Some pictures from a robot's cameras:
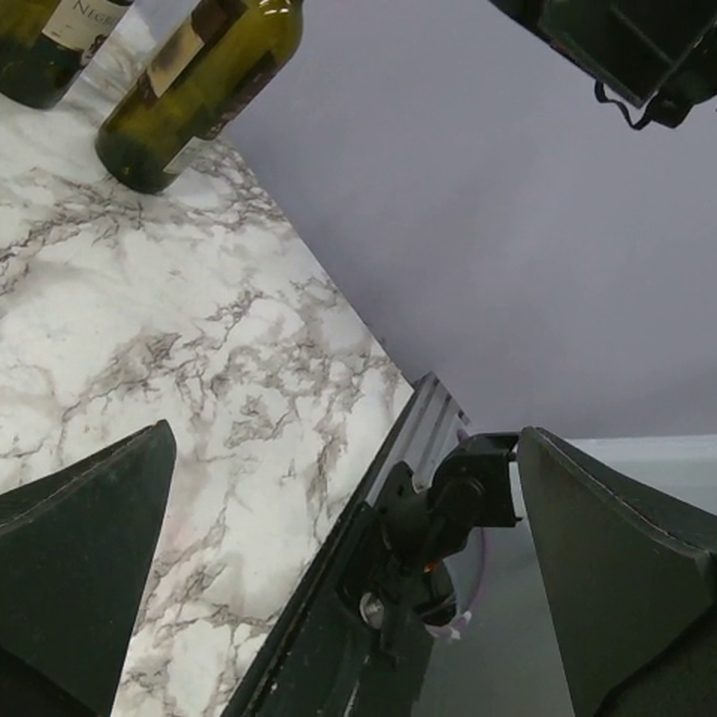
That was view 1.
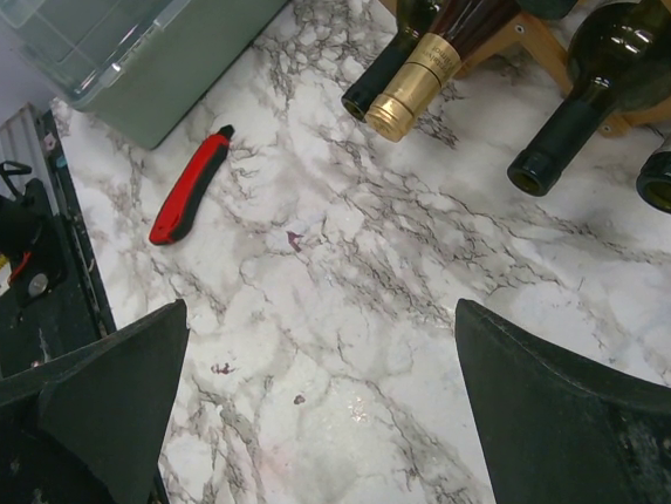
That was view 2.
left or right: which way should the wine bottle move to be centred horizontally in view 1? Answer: Right.
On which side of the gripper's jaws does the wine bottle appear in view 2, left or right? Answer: Right.
